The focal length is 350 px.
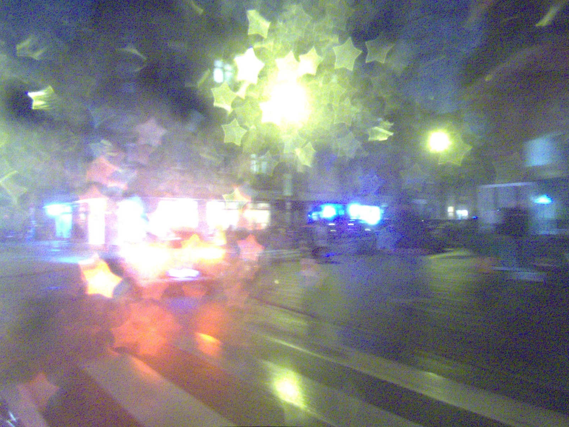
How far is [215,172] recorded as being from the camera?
2702 cm

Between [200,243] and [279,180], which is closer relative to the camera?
[200,243]

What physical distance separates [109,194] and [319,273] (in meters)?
18.1

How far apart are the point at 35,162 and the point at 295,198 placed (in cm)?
3075

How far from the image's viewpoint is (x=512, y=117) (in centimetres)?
896

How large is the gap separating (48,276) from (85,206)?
693 inches

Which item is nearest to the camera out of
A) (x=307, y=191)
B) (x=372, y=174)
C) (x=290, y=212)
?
(x=290, y=212)

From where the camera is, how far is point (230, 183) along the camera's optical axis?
1107 inches

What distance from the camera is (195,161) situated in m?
25.7

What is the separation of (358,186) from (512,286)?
109 ft

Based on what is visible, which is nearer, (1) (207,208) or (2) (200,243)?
(2) (200,243)

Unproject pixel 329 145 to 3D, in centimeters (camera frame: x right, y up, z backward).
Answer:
(479, 707, -3827)

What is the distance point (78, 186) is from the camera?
27.9 m

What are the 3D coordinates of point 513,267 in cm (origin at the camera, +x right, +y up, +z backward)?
(539, -124, -871)

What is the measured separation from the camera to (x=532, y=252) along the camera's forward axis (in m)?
7.49

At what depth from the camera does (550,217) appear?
872 centimetres

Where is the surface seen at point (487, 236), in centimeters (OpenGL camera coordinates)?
(475, -51, -862)

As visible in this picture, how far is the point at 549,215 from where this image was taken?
8725mm

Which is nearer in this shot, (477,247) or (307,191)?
(477,247)

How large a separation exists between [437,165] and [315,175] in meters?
21.8

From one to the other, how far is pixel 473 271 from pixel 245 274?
625 centimetres

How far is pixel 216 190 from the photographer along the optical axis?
2696cm

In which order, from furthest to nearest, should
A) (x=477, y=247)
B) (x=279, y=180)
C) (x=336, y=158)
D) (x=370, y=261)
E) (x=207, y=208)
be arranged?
(x=336, y=158) > (x=279, y=180) > (x=207, y=208) > (x=370, y=261) > (x=477, y=247)
